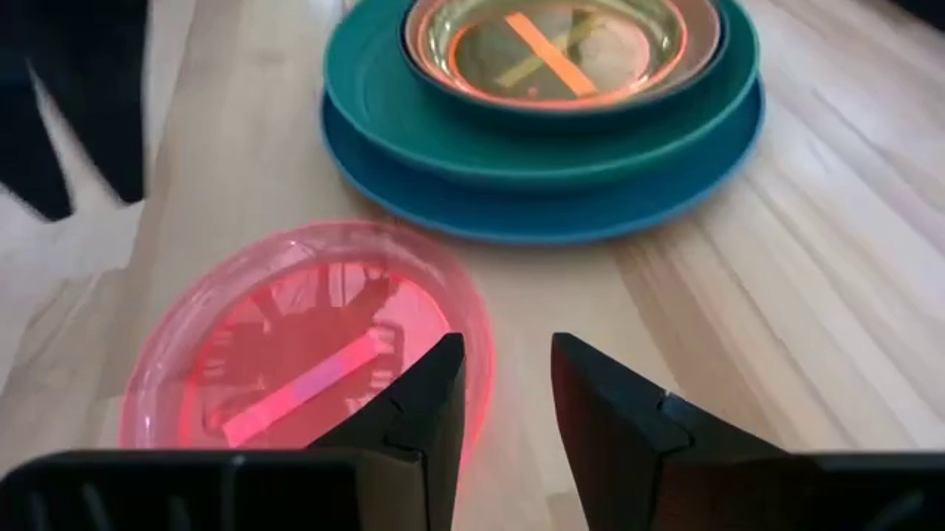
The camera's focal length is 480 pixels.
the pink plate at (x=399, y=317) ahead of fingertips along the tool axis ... 106 millimeters
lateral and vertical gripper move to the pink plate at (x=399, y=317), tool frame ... 43 millimeters to the left; 45 millimeters down
